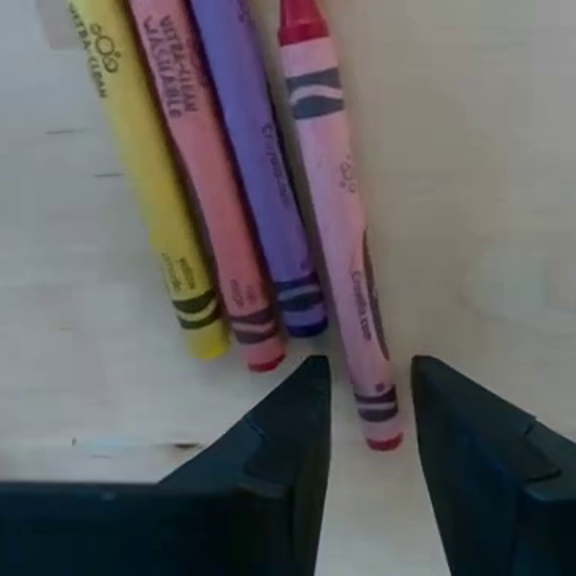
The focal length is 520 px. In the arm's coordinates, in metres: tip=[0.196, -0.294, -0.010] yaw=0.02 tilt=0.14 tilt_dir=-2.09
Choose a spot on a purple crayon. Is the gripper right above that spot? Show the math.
Purple crayon: at (256, 160)
Spot straight below the gripper: (379, 382)
Gap right in the picture: about -0.022 m
Gap up in the picture: about 0.047 m
Picture right, in the arm's axes = (cos(yaw), sin(yaw)) = (cos(0.02), sin(0.02)) = (1.000, 0.020)
Picture up, in the arm's axes = (-sin(yaw), cos(yaw)) = (-0.020, 1.000)
Move = gap right * picture right + gap up * picture up = -0.022 * (1.000, 0.020) + 0.047 * (-0.020, 1.000) = (-0.023, 0.047) m
Goal = tip + move = (0.196, -0.294) + (-0.023, 0.047) = (0.173, -0.247) m
Distance to move = sqrt((-0.023)^2 + 0.047^2) = 0.052 m
Lined up (within 0.02 m)? 0.052 >= 0.02, so no
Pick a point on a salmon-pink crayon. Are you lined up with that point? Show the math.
Salmon-pink crayon: at (205, 181)
Spot straight below the gripper: (379, 382)
Gap right in the picture: about -0.032 m
Gap up in the picture: about 0.043 m
Picture right, in the arm's axes = (cos(yaw), sin(yaw)) = (cos(0.02), sin(0.02)) = (1.000, 0.020)
Picture up, in the arm's axes = (-sin(yaw), cos(yaw)) = (-0.020, 1.000)
Move = gap right * picture right + gap up * picture up = -0.032 * (1.000, 0.020) + 0.043 * (-0.020, 1.000) = (-0.033, 0.042) m
Goal = tip + move = (0.196, -0.294) + (-0.033, 0.042) = (0.163, -0.252) m
Distance to move = sqrt((-0.033)^2 + 0.042^2) = 0.053 m
Lined up (within 0.02 m)? 0.053 >= 0.02, so no
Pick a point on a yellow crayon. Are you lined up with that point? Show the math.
Yellow crayon: at (149, 176)
Spot straight below the gripper: (379, 382)
Gap right in the picture: about -0.042 m
Gap up in the picture: about 0.044 m
Picture right, in the arm's axes = (cos(yaw), sin(yaw)) = (cos(0.02), sin(0.02)) = (1.000, 0.020)
Picture up, in the arm's axes = (-sin(yaw), cos(yaw)) = (-0.020, 1.000)
Move = gap right * picture right + gap up * picture up = -0.042 * (1.000, 0.020) + 0.044 * (-0.020, 1.000) = (-0.043, 0.043) m
Goal = tip + move = (0.196, -0.294) + (-0.043, 0.043) = (0.153, -0.251) m
Distance to move = sqrt((-0.043)^2 + 0.043^2) = 0.061 m
Lined up (within 0.02 m)? 0.061 >= 0.02, so no
